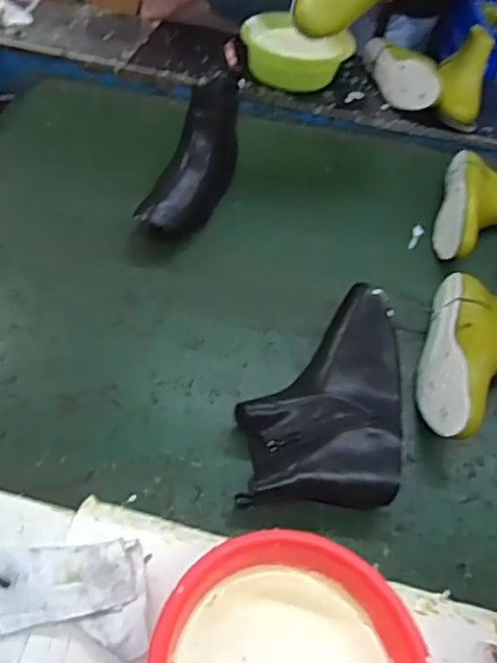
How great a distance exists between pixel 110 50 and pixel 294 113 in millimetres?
360

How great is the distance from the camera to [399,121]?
102.1 cm

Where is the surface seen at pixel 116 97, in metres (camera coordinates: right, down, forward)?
(-0.238, -0.424, 1.029)

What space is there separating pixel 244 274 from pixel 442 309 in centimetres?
24.9

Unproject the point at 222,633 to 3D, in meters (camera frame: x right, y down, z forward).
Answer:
(-0.021, 0.222, 0.465)

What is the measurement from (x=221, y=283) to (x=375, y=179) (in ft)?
1.103

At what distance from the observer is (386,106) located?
1.033 meters

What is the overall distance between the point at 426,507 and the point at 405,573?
7.1 centimetres

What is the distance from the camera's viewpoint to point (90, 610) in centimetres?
49.0

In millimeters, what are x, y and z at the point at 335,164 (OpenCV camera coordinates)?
(139, -269, 946)

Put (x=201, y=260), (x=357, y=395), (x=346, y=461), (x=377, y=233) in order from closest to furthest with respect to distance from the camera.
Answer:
(x=346, y=461) < (x=357, y=395) < (x=201, y=260) < (x=377, y=233)

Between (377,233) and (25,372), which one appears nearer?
(25,372)

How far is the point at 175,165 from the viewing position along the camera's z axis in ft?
2.613

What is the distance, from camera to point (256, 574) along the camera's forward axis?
493 millimetres

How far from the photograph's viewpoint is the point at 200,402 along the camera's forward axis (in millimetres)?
663

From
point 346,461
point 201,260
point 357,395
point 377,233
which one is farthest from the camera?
point 377,233

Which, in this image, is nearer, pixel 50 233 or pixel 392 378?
pixel 392 378

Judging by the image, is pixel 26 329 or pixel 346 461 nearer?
pixel 346 461

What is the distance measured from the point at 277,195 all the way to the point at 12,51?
0.598 metres

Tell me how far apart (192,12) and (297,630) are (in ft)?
3.489

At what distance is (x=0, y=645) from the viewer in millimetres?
470

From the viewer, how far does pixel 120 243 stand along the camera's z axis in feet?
2.620

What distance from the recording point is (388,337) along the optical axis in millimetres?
683
